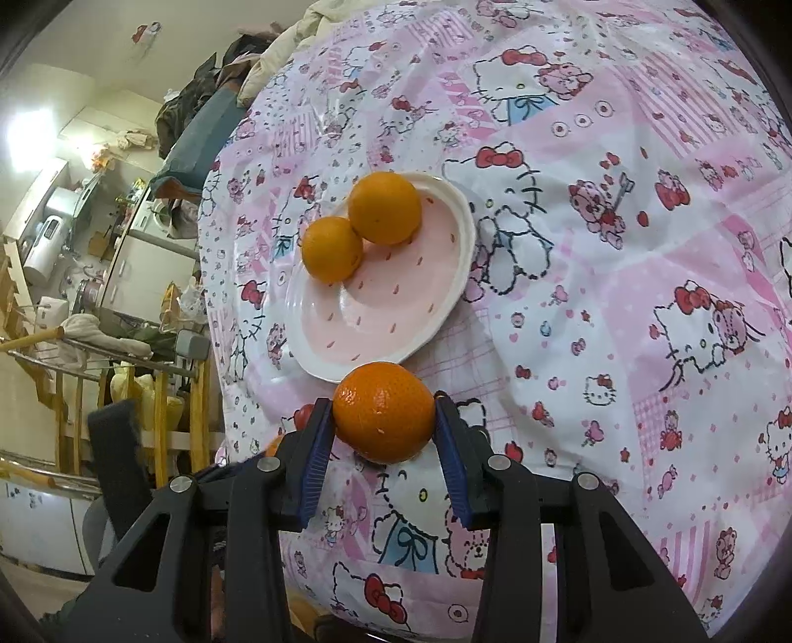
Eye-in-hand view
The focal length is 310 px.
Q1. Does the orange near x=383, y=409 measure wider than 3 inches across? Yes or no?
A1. No

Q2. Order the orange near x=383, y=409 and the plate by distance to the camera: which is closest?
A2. The orange

